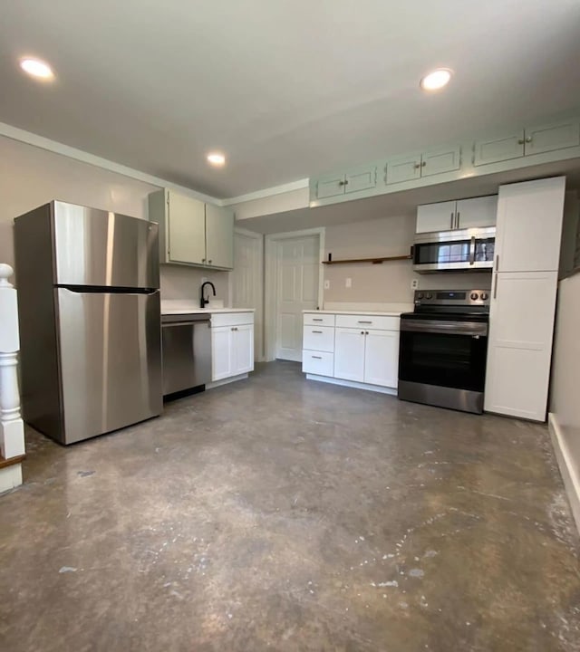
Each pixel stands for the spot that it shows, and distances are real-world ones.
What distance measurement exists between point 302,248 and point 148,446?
3636 mm

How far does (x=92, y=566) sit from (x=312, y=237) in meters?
4.41

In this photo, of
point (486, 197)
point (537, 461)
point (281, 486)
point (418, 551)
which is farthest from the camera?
point (486, 197)

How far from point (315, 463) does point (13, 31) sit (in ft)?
9.31

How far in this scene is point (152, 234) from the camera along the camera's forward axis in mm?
2557

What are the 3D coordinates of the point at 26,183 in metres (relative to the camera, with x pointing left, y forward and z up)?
(2.16, 2.64, 1.17)

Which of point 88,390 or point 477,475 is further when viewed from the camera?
point 88,390

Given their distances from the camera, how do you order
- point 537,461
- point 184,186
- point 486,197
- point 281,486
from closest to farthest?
1. point 281,486
2. point 537,461
3. point 486,197
4. point 184,186

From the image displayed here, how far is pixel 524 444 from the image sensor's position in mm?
2330

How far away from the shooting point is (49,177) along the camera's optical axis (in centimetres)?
277

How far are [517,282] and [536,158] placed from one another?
37.3 inches

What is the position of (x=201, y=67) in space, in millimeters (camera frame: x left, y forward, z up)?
(510, 1854, 1493)

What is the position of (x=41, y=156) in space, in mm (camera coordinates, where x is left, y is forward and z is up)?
(2092, 2701, 1429)

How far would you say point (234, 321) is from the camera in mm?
3834

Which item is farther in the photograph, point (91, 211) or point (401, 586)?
point (91, 211)

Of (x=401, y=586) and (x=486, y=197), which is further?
(x=486, y=197)

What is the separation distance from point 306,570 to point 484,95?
111 inches

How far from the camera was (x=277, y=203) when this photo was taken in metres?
3.79

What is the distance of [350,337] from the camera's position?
3.69 meters

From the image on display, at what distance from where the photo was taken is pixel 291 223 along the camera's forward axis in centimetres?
434

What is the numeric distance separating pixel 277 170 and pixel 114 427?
2795 mm

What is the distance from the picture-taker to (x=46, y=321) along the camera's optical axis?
2.19 meters

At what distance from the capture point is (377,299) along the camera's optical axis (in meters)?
4.11
